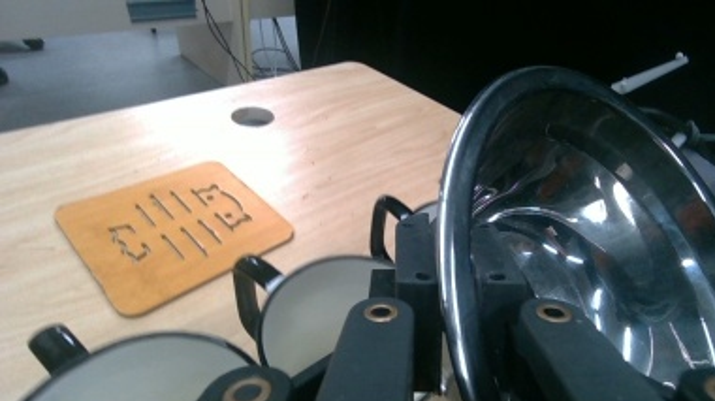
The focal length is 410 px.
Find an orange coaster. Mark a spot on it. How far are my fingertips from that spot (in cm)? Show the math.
Where the fingertips would meet: pixel (434, 252), depth ≈ 11.4 cm
Orange coaster: pixel (158, 234), depth ≈ 32.6 cm
Ahead = object depth − fingertip depth = 32.6 − 11.4 = 21.2 cm
Right of the fingertips ≈ -20.4 cm
Down from the fingertips ≈ 0.0 cm
Distance = √(ahead² + right² + down²) = √(21.2² + (-20.4)² + 0.0²) = 29.4 cm
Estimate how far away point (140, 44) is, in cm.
196.1
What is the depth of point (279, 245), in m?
0.34
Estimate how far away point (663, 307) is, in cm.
17.7
